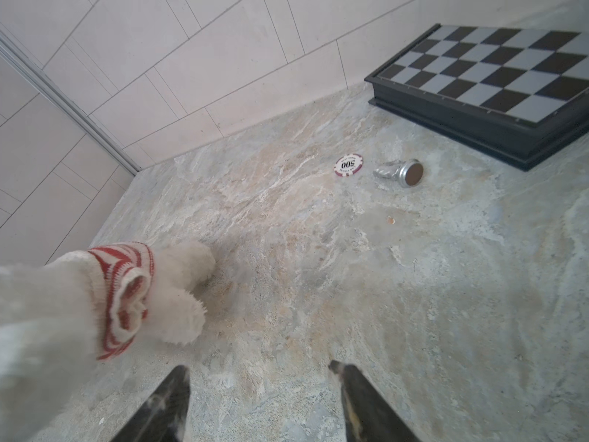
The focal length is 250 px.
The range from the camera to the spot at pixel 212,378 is 27 cm.
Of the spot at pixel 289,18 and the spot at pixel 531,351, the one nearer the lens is the spot at pixel 531,351.
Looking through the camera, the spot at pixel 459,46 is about 37 cm away.
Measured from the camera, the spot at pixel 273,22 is 48 cm away.
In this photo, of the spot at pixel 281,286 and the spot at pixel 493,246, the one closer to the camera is the spot at pixel 493,246.
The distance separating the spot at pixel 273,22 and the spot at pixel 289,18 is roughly 3 cm.
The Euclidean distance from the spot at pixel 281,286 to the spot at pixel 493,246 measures 21 cm.
